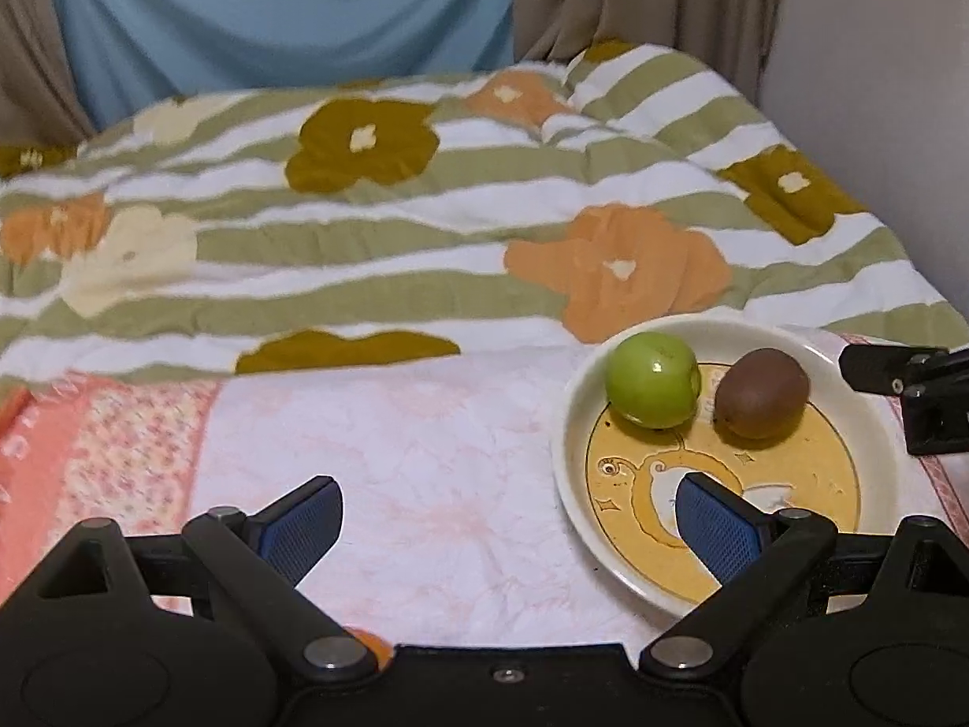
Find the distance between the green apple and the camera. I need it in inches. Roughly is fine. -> 12
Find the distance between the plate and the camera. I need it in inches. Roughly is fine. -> 12
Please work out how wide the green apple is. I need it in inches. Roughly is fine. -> 2
